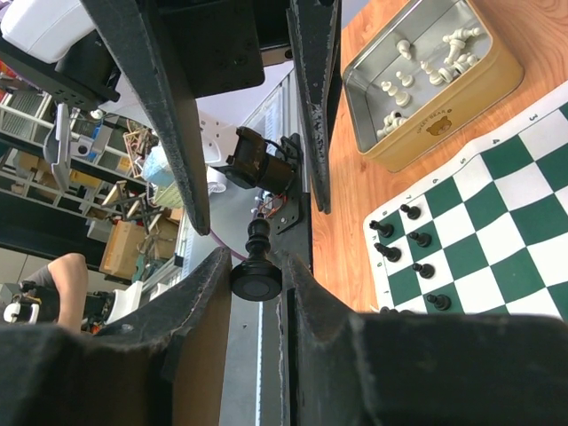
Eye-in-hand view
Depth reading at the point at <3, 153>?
Along the camera's viewing axis, the point at <3, 153> is 3.948m out.
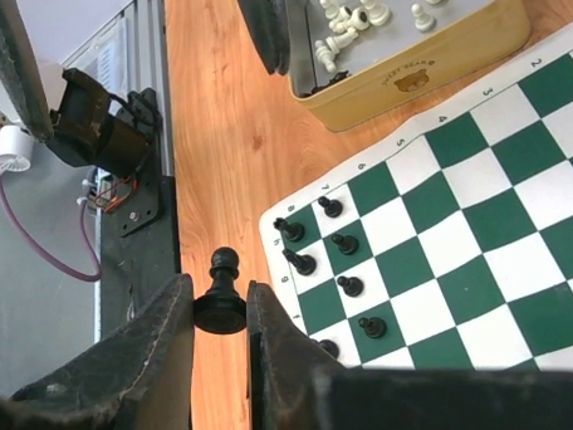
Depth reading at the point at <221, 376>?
Along the camera's viewing axis, the point at <221, 376> is 0.471m out.
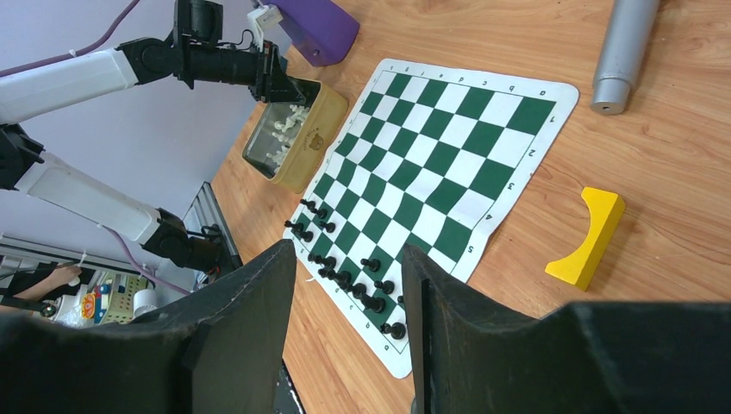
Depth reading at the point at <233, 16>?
Along the camera's viewing axis, the point at <233, 16> is 0.839m out.
